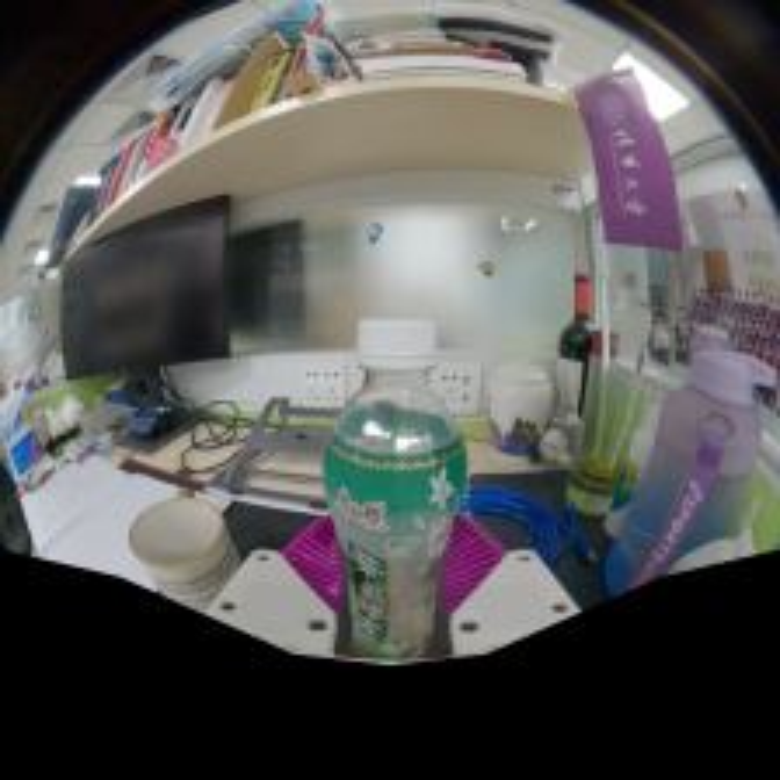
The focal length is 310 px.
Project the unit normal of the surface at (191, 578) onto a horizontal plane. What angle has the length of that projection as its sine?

About 89 degrees

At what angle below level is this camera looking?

About 16 degrees

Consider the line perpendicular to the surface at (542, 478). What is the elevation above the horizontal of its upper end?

About 90 degrees

